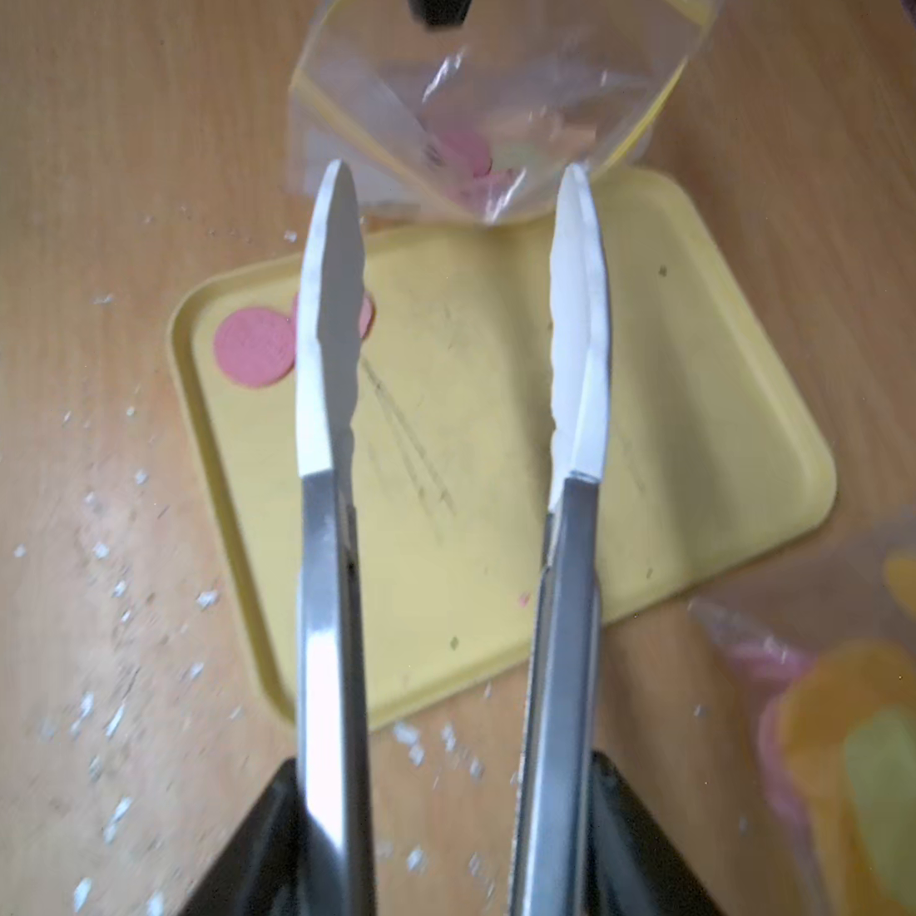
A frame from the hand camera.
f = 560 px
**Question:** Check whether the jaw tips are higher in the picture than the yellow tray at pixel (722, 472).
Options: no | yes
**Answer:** no

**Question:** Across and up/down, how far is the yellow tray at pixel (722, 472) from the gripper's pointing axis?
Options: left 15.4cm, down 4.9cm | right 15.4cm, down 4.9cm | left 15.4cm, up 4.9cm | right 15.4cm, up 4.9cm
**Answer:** right 15.4cm, down 4.9cm

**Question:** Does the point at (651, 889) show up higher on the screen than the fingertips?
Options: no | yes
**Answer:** no

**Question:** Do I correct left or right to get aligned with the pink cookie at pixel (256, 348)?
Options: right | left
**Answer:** left

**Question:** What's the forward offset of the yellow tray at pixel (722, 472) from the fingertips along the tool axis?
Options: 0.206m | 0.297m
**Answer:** 0.206m

